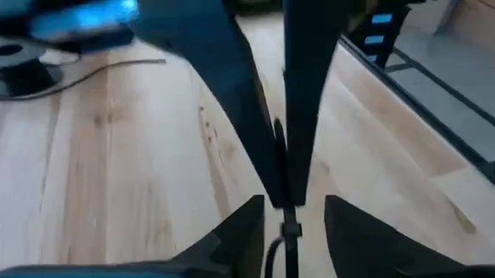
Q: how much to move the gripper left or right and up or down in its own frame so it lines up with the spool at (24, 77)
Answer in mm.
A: left: 271, up: 36
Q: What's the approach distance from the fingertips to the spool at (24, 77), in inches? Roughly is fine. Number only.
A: 8
